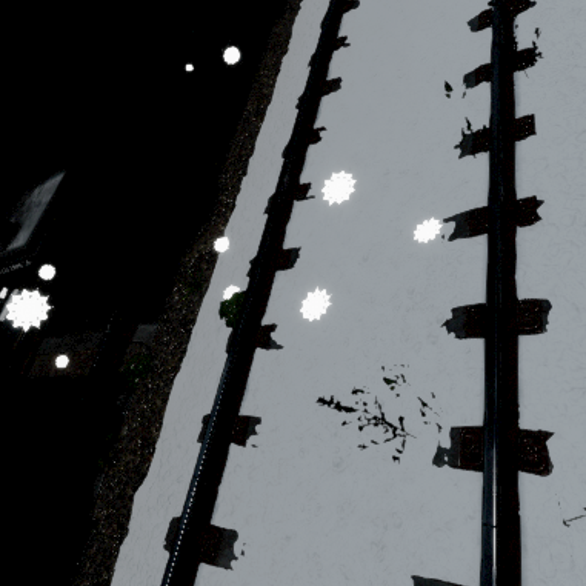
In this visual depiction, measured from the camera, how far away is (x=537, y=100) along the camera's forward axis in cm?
353

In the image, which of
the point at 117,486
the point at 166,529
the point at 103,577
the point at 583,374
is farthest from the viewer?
the point at 117,486

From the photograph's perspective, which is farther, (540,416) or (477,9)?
(477,9)

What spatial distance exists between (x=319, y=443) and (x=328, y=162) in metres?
2.71

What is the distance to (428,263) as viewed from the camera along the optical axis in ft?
11.5

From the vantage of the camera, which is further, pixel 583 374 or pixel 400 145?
pixel 400 145

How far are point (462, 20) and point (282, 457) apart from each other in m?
4.29

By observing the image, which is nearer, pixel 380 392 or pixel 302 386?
pixel 380 392

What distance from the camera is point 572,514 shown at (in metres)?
2.33

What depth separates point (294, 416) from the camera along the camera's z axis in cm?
362

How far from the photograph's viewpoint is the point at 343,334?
12.1ft

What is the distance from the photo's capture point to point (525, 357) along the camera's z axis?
278 centimetres

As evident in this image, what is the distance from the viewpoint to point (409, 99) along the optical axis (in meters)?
4.49

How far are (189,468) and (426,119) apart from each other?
139 inches

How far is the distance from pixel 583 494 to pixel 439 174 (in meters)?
2.43

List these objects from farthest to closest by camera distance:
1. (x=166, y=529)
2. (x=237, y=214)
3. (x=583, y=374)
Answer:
(x=237, y=214) → (x=166, y=529) → (x=583, y=374)

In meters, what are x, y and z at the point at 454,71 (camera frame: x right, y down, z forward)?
(1.47, -2.02, 4.27)

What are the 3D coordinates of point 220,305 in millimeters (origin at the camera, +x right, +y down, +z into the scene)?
(-658, 97, 4587)

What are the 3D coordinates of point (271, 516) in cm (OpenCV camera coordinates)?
(-13, 145, 336)

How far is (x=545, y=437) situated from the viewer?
8.26ft

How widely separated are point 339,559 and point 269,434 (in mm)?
970

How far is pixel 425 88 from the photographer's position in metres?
4.42

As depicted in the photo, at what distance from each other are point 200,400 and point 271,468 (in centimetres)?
109
